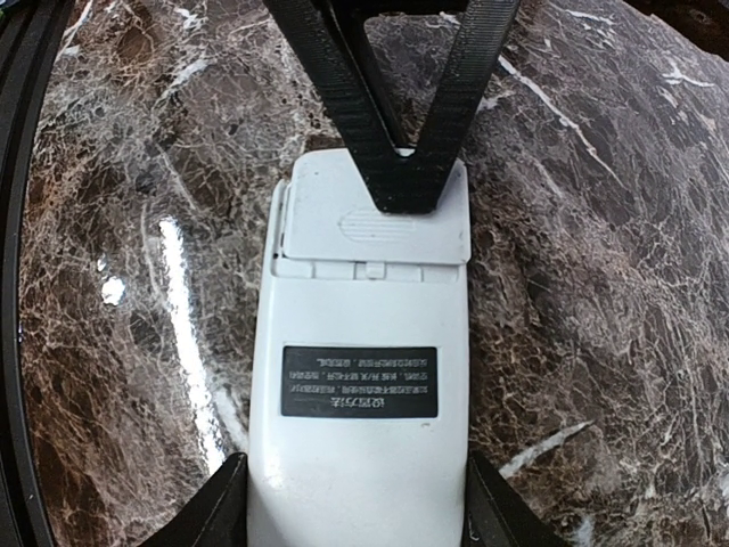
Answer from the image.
(1) Give me the range from the camera to pixel x=547, y=92. Report lengths in m. Leave out the unit.
Solution: 0.148
(2) Is pixel x=83, y=333 in excess of 0.22 m from the lens?
Solution: no
(3) Is pixel x=115, y=43 nearer the camera than pixel x=472, y=220, or is it the reverse?
Solution: pixel x=472, y=220
(4) Give me the depth of pixel x=153, y=156. Report lengths in m. Leave out the unit.
Solution: 0.130
(5) Which object lies further away from the lens, pixel x=605, y=155 or pixel x=292, y=495?
Solution: pixel x=605, y=155
